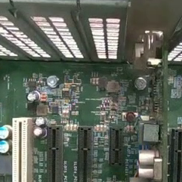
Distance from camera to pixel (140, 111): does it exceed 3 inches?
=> Yes
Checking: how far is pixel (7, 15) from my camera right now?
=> Pixel (7, 15) sits about 0.112 meters away.
